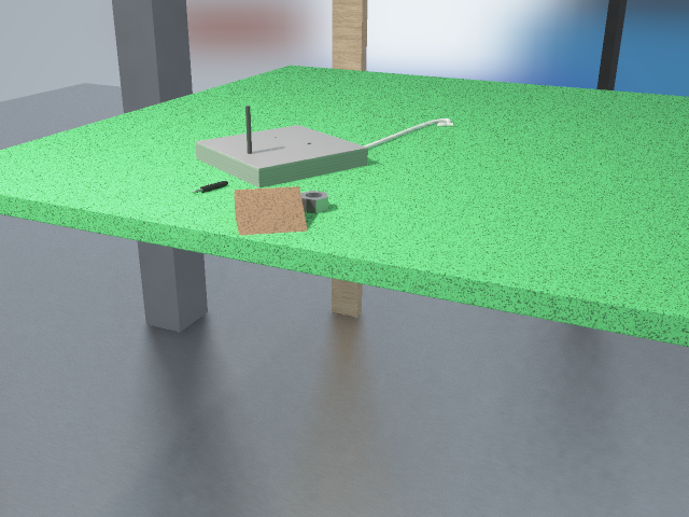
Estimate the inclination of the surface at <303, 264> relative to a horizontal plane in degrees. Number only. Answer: 90
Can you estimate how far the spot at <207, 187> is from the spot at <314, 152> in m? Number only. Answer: 0.169
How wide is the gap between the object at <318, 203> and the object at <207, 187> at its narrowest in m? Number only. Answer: 0.125
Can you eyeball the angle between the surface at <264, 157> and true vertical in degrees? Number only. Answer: 90
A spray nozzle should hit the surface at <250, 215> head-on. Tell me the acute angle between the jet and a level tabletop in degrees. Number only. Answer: 61
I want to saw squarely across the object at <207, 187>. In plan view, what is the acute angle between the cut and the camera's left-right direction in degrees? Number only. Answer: 41
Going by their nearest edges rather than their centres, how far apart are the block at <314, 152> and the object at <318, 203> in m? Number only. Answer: 0.092
